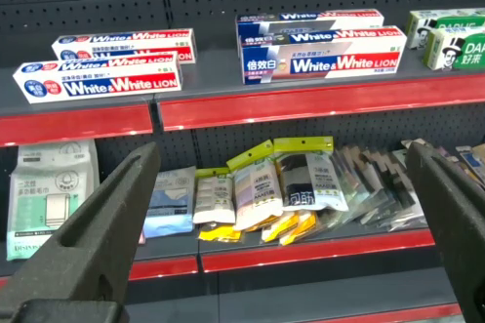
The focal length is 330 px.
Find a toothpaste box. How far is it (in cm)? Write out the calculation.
Pixel: (69, 80)
Edges: (18, 83), (179, 72)
Size in pixels = √((179 - 18)² + (83 - 72)²) = 161 px
Physical size ≈ 21.4 cm
Depth = focal length · physical size / size in pixels = 330 · 21.4 / 161 = 43.9 cm
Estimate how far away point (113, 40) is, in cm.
50.0
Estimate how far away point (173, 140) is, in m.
0.850
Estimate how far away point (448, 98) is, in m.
0.484
